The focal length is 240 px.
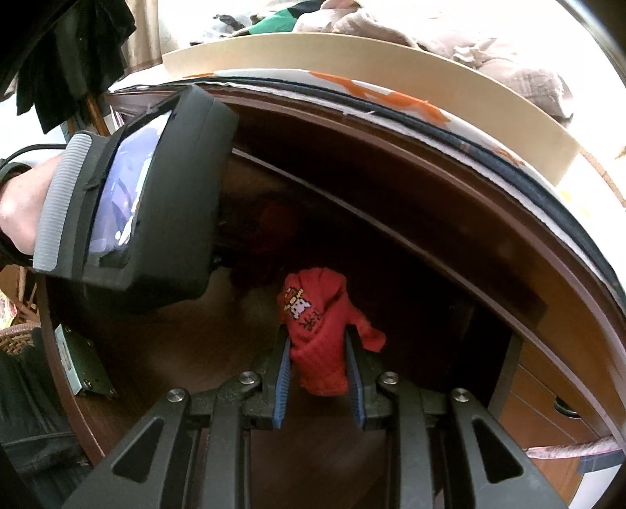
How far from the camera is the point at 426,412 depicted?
2.43 inches

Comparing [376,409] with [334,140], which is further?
[334,140]

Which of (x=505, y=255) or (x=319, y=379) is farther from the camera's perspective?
(x=319, y=379)

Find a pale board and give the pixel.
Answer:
[391,59]

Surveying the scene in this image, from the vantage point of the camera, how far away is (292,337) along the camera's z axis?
10.4cm

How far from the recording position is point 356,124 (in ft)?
0.276

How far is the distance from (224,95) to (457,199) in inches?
5.52

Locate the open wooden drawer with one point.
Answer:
[391, 204]

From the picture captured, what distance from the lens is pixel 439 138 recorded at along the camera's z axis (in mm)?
76

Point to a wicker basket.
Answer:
[16,341]

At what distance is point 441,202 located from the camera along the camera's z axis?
79mm

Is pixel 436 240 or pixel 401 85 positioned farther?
pixel 436 240

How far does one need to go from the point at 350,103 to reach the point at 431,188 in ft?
0.173

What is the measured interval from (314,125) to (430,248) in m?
0.079

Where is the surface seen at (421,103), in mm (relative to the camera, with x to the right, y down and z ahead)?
(41, -61, 69)

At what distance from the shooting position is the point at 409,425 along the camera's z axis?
52 mm

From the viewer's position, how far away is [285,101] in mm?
99

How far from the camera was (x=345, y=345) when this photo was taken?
10.3 centimetres

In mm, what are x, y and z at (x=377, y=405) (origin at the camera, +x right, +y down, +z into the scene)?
(21, 45, 67)

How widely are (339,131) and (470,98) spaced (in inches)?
2.28
